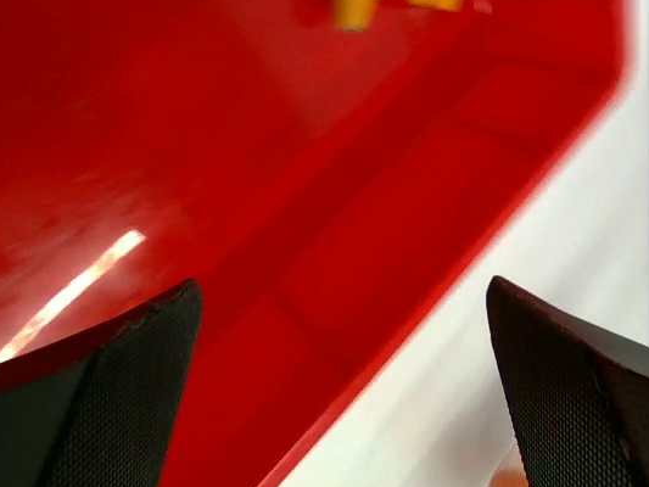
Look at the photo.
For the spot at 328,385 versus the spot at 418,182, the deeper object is the spot at 418,182.
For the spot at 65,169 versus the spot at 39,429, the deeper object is the spot at 65,169.
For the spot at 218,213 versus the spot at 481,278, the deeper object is the spot at 481,278.
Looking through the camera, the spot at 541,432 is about 4.2 inches away.
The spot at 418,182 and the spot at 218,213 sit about 4.0 inches from each other.
